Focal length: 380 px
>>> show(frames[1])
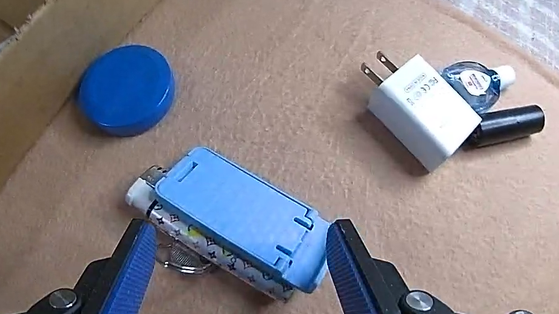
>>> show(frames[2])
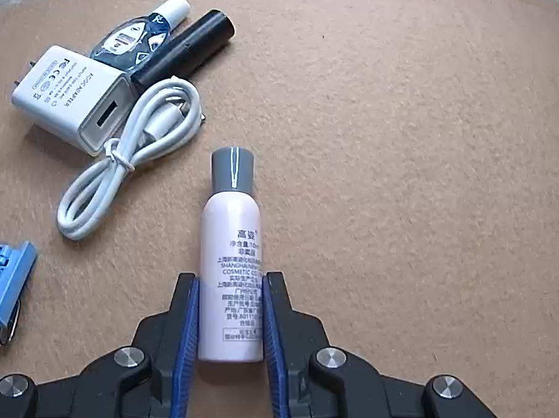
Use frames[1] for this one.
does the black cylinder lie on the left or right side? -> right
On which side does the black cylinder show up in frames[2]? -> left
